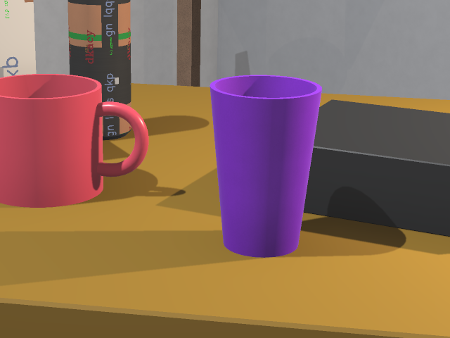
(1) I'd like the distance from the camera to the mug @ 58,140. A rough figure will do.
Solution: The estimated depth of the mug @ 58,140 from the camera is 0.67 meters.
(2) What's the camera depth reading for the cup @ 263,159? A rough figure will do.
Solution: The distance between the lens and the cup @ 263,159 is 0.57 meters.
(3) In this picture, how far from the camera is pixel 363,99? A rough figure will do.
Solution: The distance between the lens and pixel 363,99 is 1.02 meters.
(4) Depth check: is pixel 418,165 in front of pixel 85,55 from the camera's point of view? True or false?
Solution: True
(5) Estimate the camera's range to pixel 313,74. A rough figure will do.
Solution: Relative to the camera, pixel 313,74 sits at a depth of 4.10 meters.
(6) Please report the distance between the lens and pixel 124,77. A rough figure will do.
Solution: Seen from the camera, pixel 124,77 lies at a depth of 0.84 meters.
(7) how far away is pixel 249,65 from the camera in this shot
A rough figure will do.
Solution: From where the picture was taken, pixel 249,65 is about 4.38 meters away.
